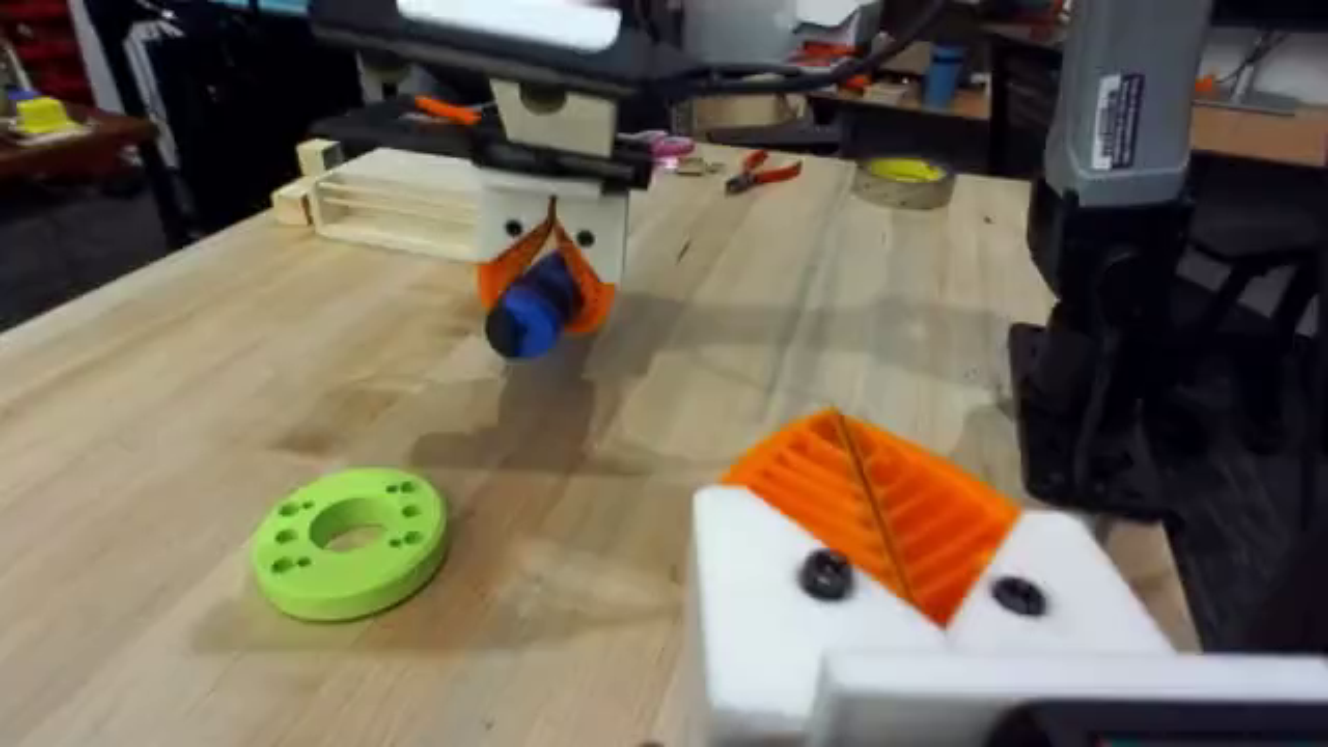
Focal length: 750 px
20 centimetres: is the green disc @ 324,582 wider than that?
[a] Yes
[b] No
[b]
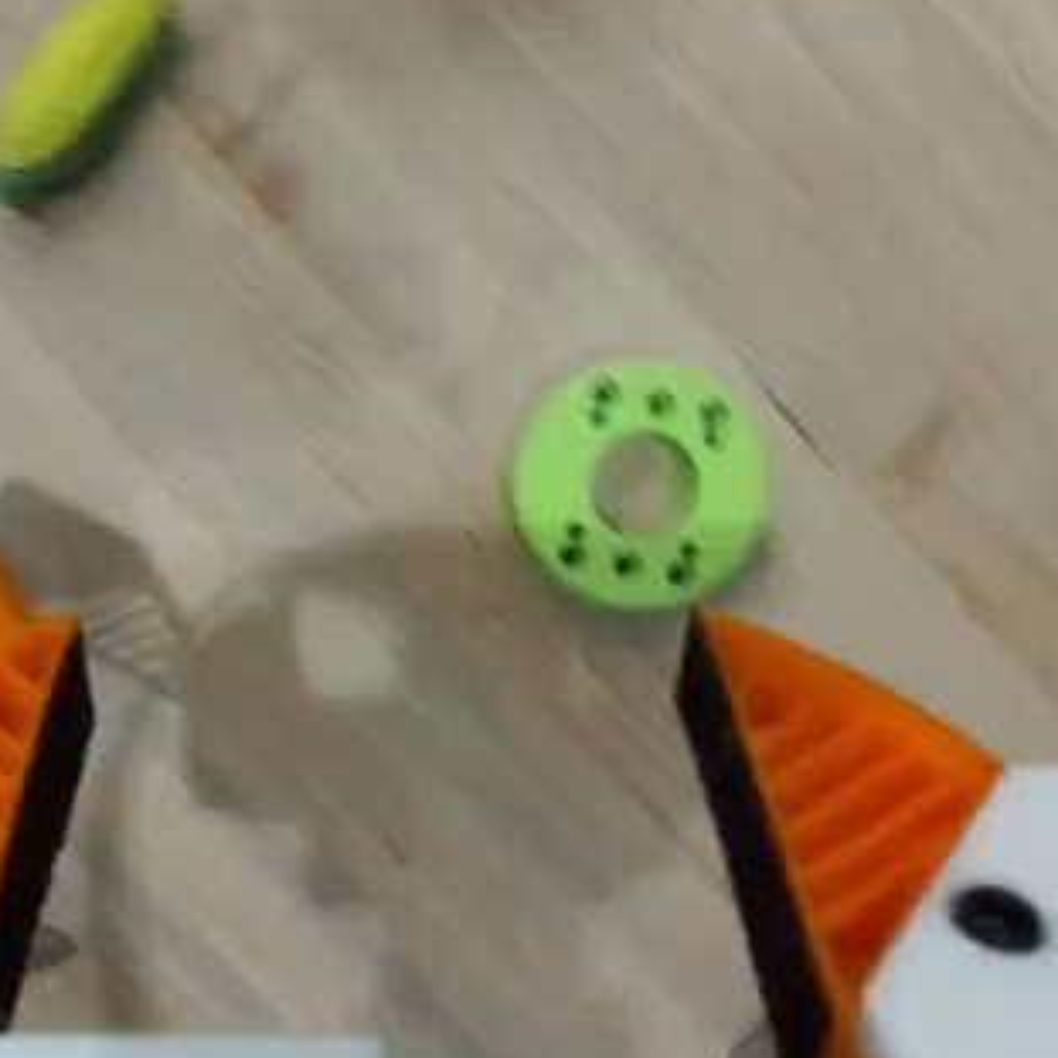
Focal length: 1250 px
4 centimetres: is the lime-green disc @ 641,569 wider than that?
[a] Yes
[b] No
[a]
